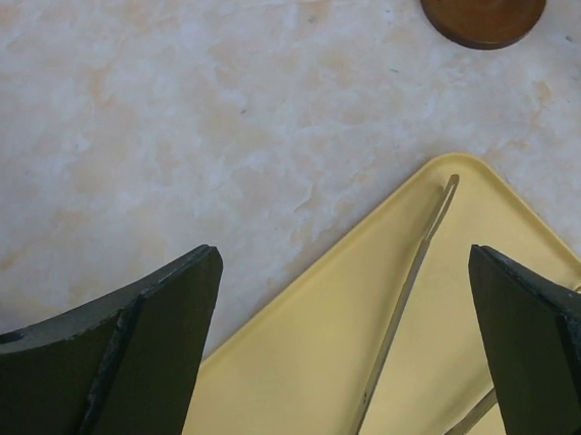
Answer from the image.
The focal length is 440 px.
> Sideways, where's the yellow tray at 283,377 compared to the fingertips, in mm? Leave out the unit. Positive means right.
-43
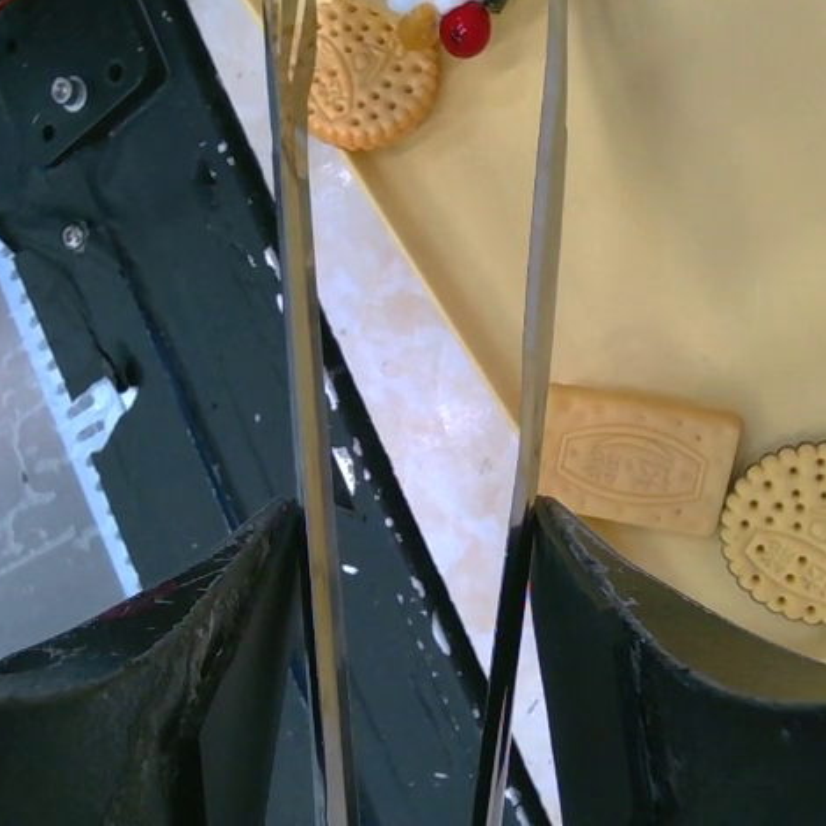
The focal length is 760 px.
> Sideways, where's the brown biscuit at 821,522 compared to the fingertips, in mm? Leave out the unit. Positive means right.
106
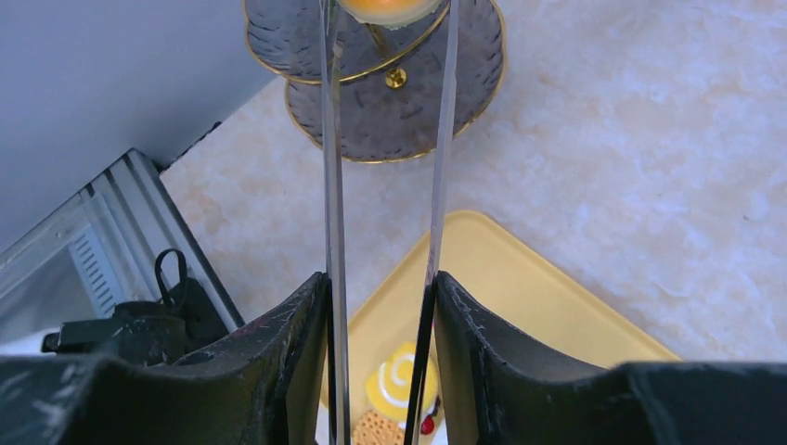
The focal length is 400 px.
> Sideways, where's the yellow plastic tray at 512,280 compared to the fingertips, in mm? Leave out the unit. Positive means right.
108
